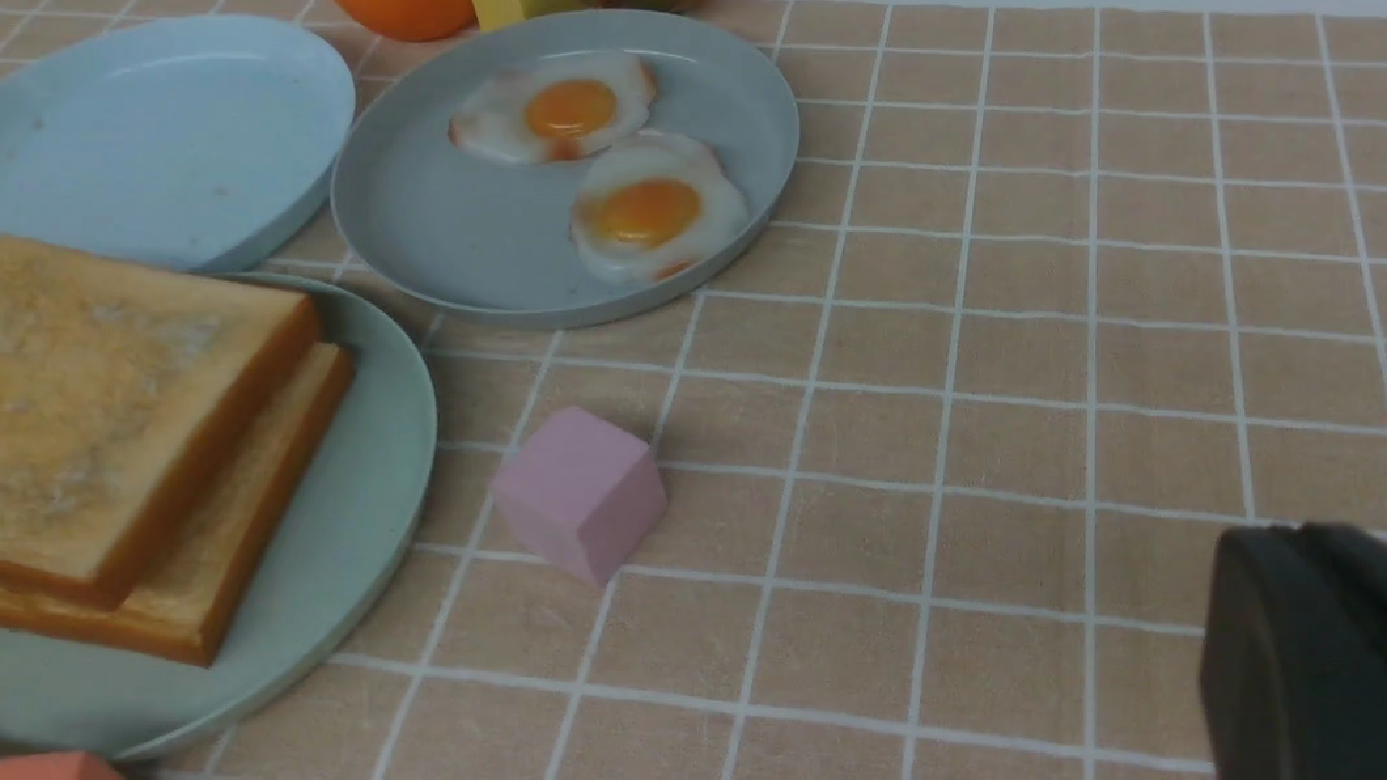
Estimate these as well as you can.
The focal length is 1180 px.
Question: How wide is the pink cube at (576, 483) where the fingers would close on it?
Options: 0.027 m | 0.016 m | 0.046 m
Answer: 0.046 m

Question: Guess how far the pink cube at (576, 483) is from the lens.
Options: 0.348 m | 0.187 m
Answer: 0.348 m

